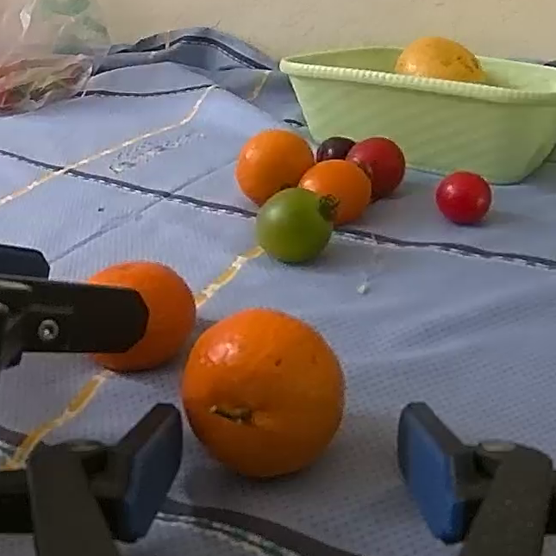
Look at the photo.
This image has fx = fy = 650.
**Question:** If someone behind the camera can't find the small round red fruit at [463, 196], should I say check to the left or right of the small orange fruit at [276, 157]?
**Answer:** Right.

**Question:** Which side of the small orange fruit at [276, 157], right or left, should a spoon go if it must sit between the small orange fruit at [276, 157] and the small round red fruit at [463, 196] in the picture?
**Answer:** Right.

